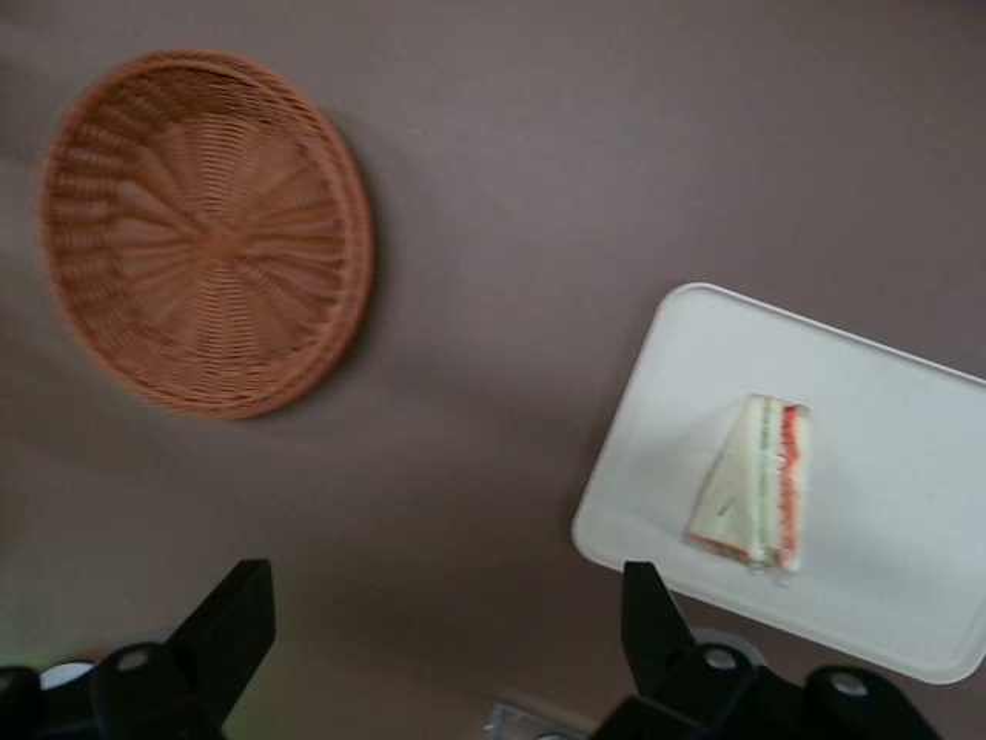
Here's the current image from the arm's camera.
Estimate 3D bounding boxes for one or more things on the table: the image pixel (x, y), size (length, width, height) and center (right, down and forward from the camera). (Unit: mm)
brown wicker basket: [205, 230]; [283, 280, 60]; [-234, -107, 509] mm

